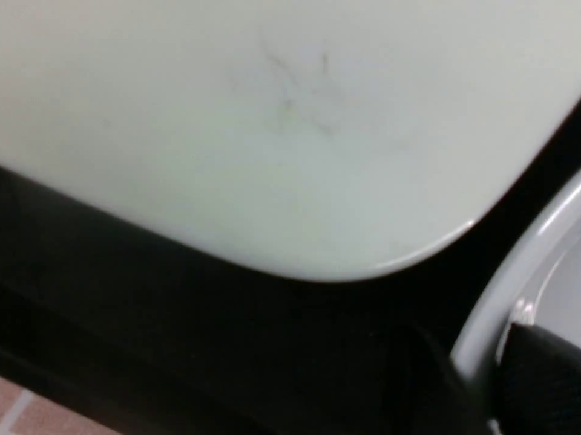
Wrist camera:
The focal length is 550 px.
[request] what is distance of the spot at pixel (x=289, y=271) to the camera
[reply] Close to 9.9 centimeters.
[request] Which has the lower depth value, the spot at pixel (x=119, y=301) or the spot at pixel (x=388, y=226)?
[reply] The spot at pixel (x=388, y=226), by the look of it.
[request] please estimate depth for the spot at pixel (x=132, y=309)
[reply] It's 12.5 centimeters away.
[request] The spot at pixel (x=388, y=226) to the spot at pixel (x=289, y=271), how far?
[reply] That's roughly 2.0 centimeters.
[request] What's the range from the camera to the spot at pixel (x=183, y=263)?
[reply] It's about 12.4 centimeters away.
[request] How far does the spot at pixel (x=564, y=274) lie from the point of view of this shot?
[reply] It's roughly 12.8 centimeters from the lens.
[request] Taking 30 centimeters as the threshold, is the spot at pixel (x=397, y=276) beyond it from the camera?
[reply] nope
